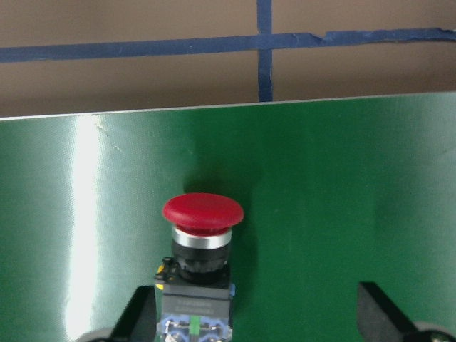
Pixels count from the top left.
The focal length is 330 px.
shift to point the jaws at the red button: Left: 1.0 inches, up: 1.5 inches
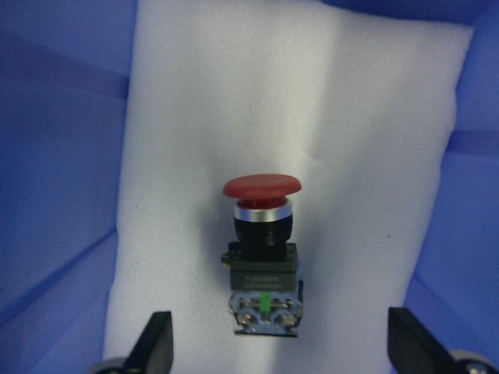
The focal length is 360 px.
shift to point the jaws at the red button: Left: 0.3 inches, up: 2.1 inches
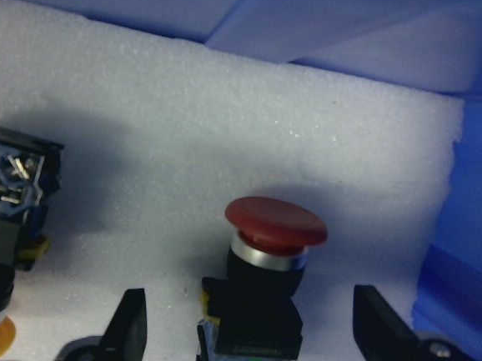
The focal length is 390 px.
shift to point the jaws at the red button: Right: 0.4 inches, up: 1.4 inches
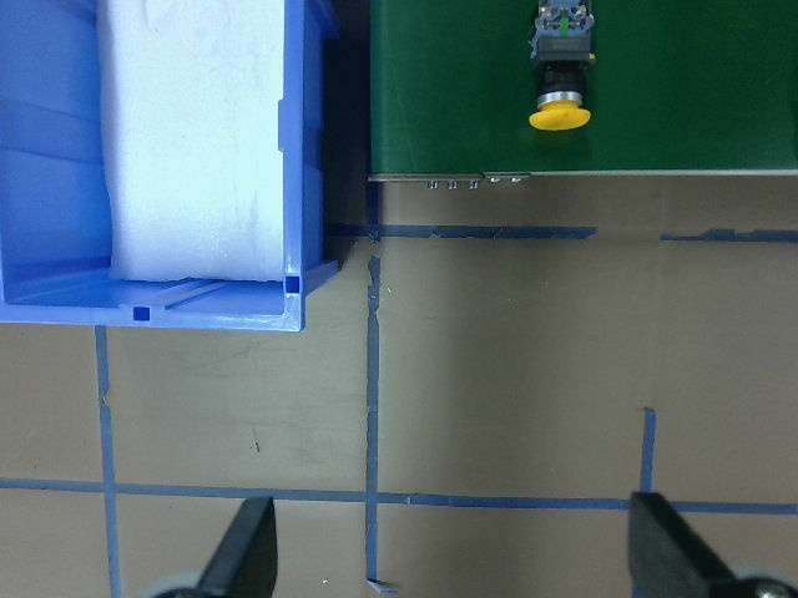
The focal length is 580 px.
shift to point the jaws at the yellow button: Right: 3.5 inches, up: 6.0 inches
